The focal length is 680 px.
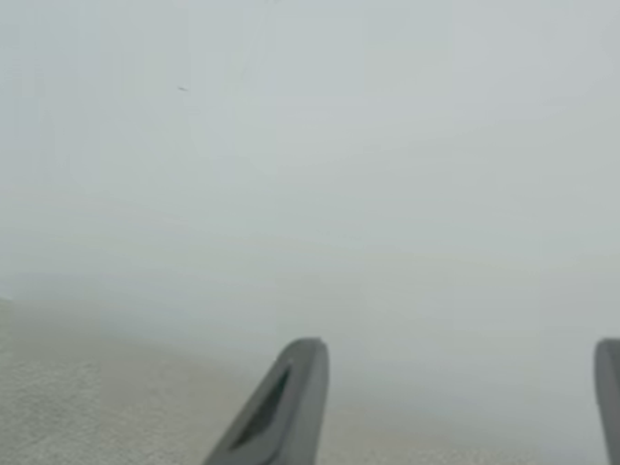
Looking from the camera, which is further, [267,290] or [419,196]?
[267,290]

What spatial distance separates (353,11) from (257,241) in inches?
9.48

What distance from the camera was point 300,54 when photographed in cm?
61.5

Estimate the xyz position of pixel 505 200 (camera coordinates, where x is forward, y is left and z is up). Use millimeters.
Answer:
(541, -158, 29)

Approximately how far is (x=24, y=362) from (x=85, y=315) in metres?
0.377

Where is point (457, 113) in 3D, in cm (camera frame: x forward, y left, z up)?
(54.8, -11.8, 9.7)

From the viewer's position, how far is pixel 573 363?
539 millimetres

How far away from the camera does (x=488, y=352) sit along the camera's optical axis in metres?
0.584

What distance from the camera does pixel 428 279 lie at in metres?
0.600

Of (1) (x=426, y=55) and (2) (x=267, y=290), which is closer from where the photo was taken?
(1) (x=426, y=55)

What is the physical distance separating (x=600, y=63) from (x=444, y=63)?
12.3 cm

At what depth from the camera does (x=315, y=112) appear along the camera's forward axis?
24.52 inches

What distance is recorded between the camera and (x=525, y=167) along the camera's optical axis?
526mm

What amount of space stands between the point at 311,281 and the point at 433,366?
5.80 inches

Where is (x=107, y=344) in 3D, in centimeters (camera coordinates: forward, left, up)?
(54.7, 15.2, -8.7)

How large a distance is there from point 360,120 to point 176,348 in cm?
36.8

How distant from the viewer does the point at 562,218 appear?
51.7 cm

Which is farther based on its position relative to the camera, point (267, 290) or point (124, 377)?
point (267, 290)

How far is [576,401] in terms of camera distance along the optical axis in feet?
1.798

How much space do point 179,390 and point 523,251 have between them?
0.288 meters

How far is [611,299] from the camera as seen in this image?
1.679 ft
